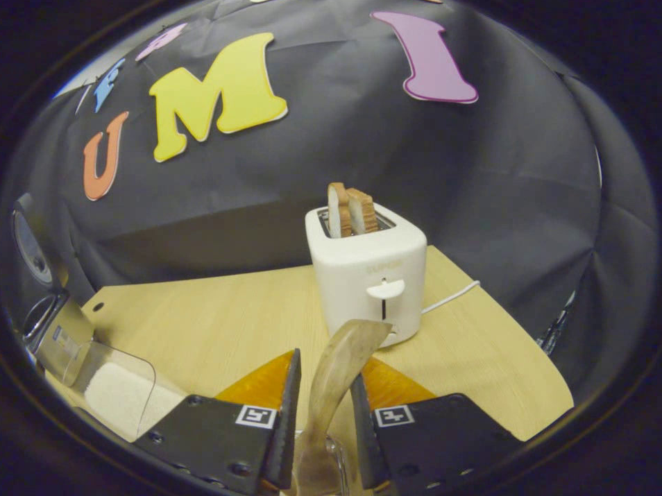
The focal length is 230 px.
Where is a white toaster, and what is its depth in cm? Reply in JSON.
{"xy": [368, 264], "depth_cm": 20.4}
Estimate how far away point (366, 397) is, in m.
0.09
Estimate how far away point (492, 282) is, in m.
0.42
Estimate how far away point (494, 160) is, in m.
0.30
